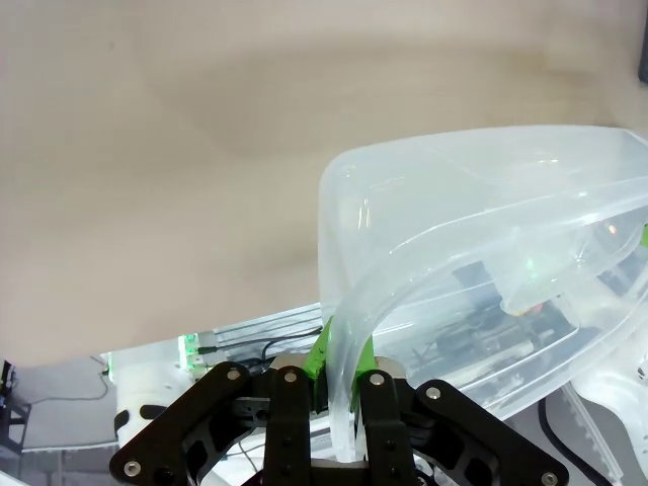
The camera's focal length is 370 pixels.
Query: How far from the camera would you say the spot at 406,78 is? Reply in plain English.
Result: Measured from the camera, the spot at 406,78 is 28.8 centimetres away.
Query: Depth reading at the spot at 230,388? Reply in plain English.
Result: The z-distance from the camera to the spot at 230,388 is 10.4 centimetres.
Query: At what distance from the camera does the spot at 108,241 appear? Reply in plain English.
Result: Seen from the camera, the spot at 108,241 lies at a depth of 30.8 centimetres.
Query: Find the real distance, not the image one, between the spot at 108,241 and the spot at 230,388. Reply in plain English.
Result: Measured in 3D, the distance from the spot at 108,241 to the spot at 230,388 is 27.4 centimetres.
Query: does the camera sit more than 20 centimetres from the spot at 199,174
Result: yes
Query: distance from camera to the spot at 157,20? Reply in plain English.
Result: As far as I can tell, the spot at 157,20 is 20.2 centimetres from the camera.
